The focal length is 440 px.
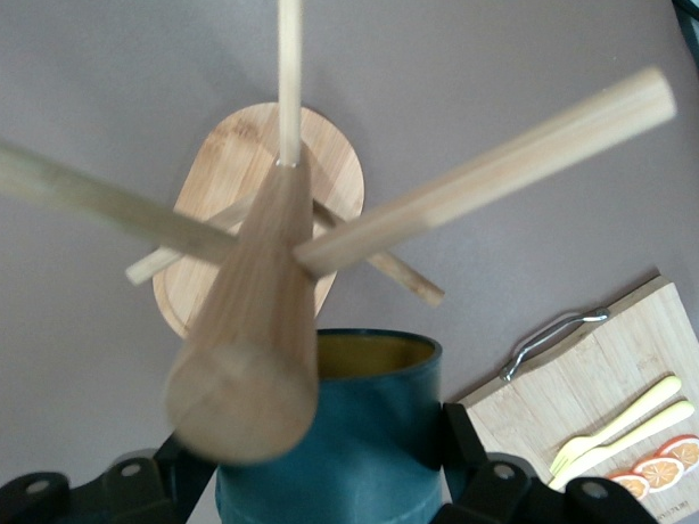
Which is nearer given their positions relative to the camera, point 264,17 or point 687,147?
point 264,17

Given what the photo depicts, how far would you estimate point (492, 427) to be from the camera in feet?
1.439

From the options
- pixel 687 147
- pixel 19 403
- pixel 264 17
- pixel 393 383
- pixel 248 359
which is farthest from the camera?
pixel 19 403

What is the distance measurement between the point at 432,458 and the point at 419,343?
0.145ft

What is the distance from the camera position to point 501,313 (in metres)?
0.408

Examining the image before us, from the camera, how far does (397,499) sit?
12.3 centimetres

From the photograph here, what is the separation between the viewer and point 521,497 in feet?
0.323

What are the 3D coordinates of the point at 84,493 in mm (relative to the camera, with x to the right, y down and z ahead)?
(-65, 57, 108)

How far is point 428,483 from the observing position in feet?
0.434

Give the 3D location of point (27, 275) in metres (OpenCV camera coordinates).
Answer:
(-0.257, 0.011, 0.354)

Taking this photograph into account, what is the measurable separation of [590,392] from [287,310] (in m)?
0.450

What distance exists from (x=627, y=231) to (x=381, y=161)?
9.18 inches

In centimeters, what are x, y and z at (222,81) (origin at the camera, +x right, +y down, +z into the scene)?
(-9.0, -12.8, 31.5)

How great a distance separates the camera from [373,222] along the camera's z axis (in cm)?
9.6

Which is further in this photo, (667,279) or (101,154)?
(667,279)

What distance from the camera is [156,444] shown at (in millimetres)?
427

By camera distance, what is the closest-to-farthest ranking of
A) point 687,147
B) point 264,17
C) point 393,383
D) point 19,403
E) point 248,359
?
point 248,359, point 393,383, point 264,17, point 687,147, point 19,403

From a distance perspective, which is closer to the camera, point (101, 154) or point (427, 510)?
point (427, 510)

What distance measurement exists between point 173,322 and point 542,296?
32.8 cm

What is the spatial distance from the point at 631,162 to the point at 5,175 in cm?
41.7

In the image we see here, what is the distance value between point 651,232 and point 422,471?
1.222 ft

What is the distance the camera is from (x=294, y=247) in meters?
0.108

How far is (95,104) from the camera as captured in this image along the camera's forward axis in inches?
12.34
